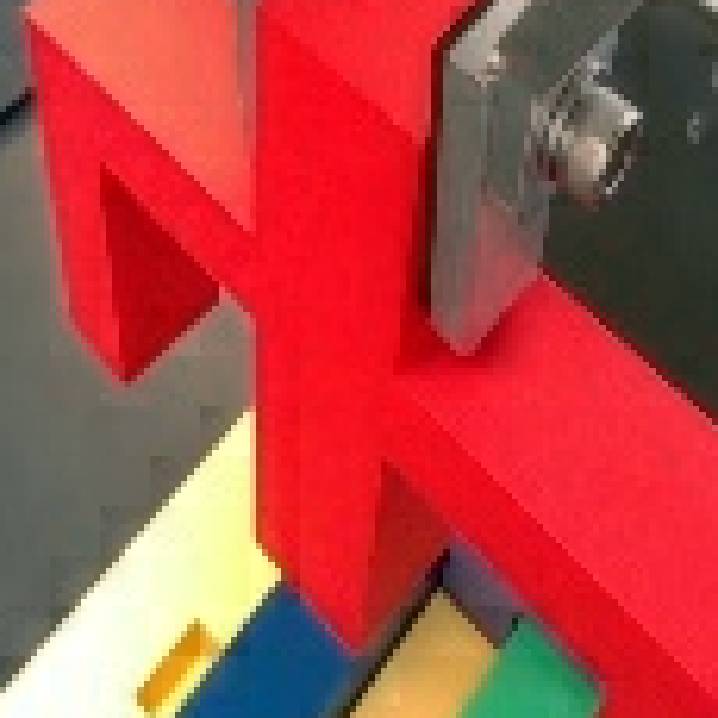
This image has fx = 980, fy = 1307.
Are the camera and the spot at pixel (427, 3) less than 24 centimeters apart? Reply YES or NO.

YES.

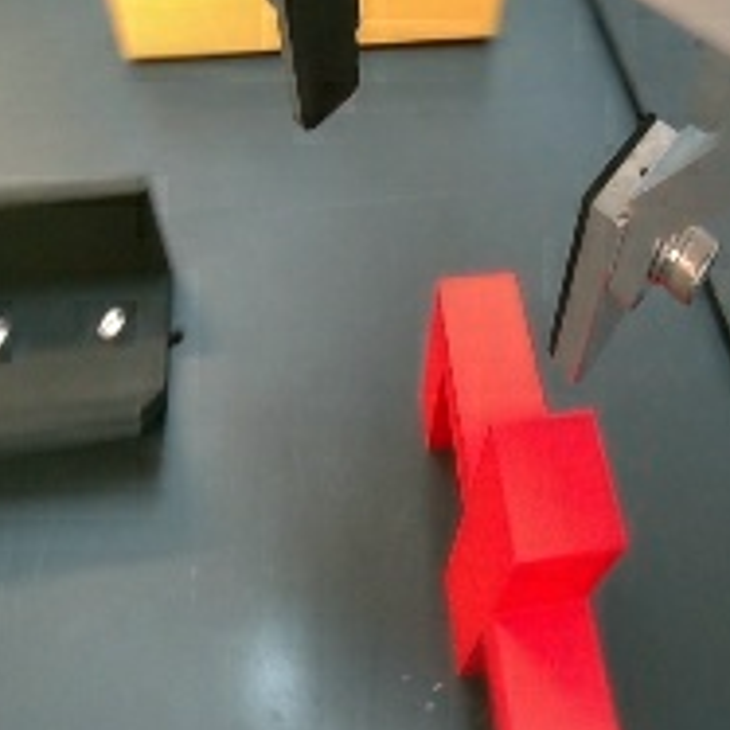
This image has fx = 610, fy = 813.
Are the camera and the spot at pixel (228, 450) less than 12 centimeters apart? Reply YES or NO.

NO.

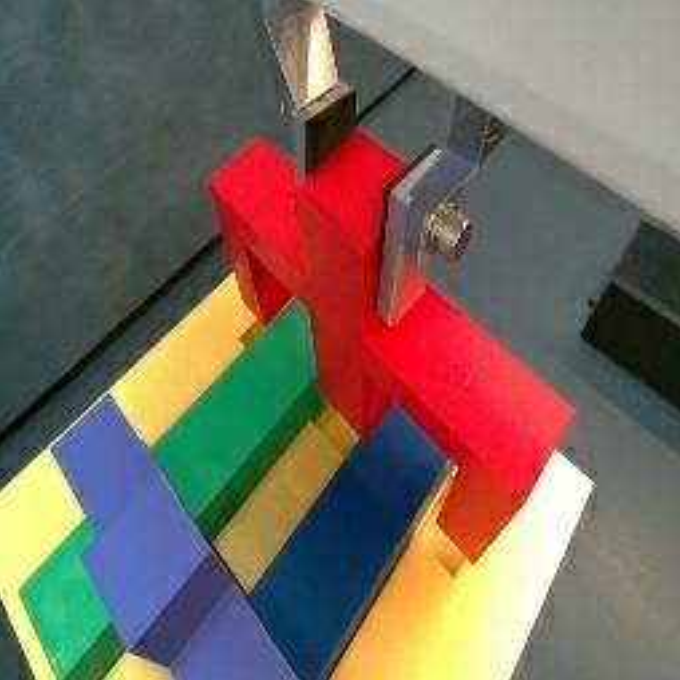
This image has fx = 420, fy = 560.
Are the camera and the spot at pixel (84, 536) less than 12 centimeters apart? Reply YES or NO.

NO.

